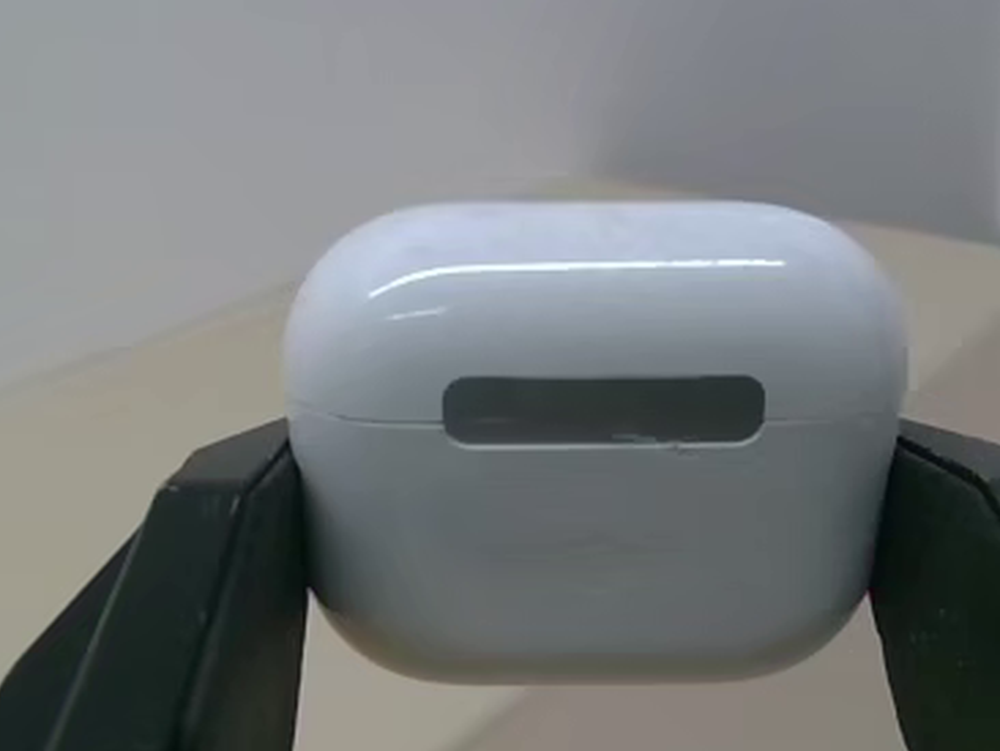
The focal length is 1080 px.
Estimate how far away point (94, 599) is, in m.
0.070
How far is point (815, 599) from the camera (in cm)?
8.8
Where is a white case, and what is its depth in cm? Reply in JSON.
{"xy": [594, 430], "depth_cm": 8.3}
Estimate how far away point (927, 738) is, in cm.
8.1
